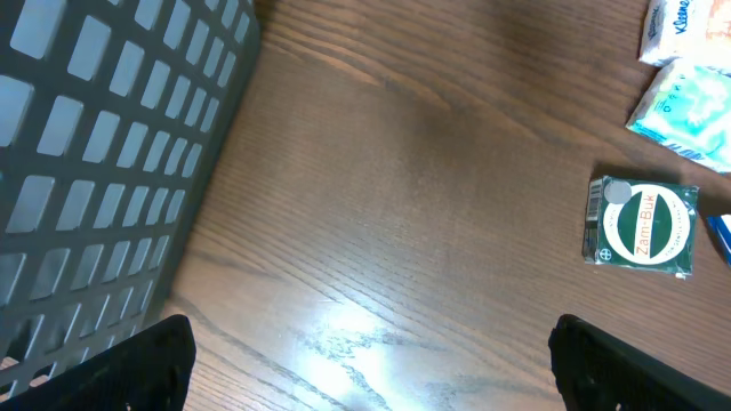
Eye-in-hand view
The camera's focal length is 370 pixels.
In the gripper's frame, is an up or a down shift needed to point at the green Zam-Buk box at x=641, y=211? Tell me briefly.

Move the gripper down.

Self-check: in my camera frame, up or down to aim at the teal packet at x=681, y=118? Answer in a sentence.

In the wrist camera image, pointing straight at the teal packet at x=681, y=118 requires the gripper to move up.

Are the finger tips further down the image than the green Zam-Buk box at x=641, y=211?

Yes.

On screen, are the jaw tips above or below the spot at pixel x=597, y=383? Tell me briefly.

The jaw tips appear above the spot at pixel x=597, y=383 in the picture.

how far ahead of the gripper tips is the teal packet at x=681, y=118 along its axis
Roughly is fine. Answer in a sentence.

The forward offset of the teal packet at x=681, y=118 from the gripper's fingertips along the approach axis is 18cm.

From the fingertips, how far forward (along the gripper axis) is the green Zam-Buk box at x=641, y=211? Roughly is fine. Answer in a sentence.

In the pointing direction, the distance still to close between the jaws and the green Zam-Buk box at x=641, y=211 is 16cm.

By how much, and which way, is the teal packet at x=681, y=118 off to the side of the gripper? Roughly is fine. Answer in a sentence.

The lateral shift required before the jaws line up with the teal packet at x=681, y=118 is 22cm to the right.

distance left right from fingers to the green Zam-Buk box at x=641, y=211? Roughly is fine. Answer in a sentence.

The side-to-side move that centers the gripper on the green Zam-Buk box at x=641, y=211 is 19cm to the right.

